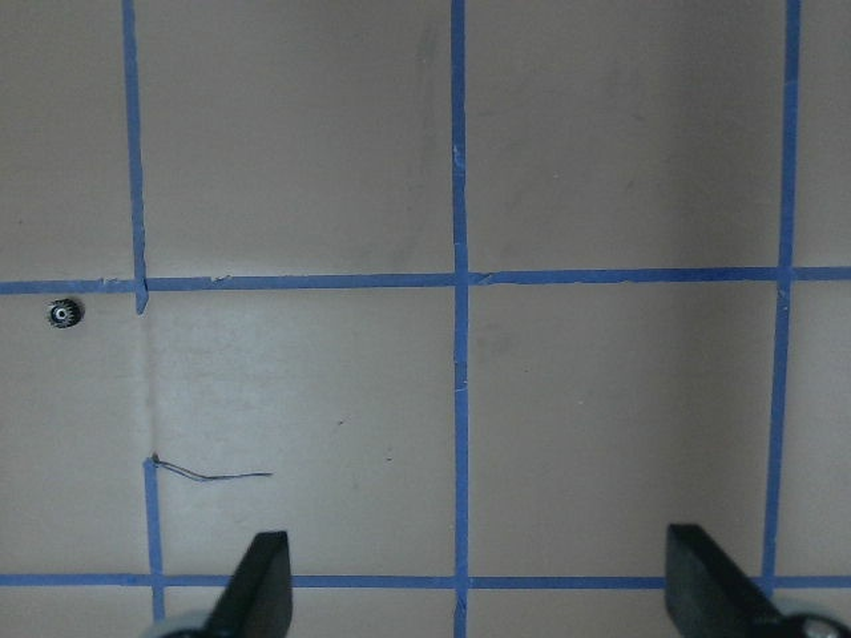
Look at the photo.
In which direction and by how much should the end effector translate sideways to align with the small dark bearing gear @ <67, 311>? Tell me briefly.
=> Should be 290 mm left.
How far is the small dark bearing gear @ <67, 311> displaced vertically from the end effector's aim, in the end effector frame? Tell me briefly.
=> Should be 28 mm up.
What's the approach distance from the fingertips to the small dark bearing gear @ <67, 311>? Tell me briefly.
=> 318 mm forward.
